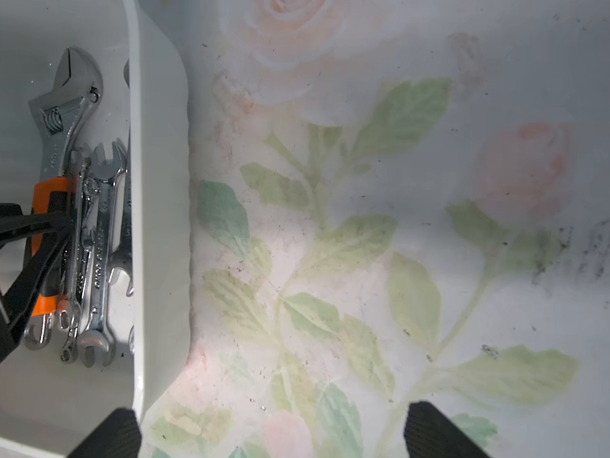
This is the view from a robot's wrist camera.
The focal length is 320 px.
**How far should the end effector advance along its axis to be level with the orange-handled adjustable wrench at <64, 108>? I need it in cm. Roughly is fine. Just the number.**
19

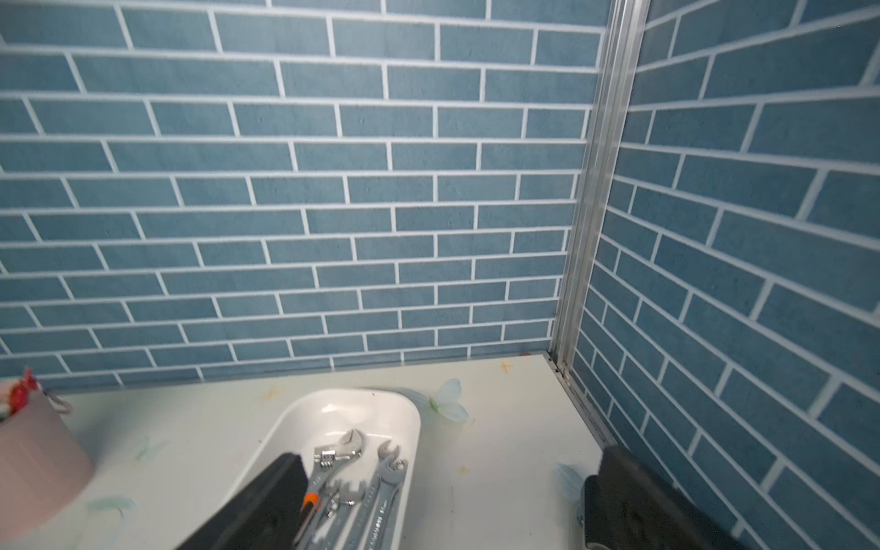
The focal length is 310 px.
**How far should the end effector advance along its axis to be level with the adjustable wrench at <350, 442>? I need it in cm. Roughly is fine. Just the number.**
21

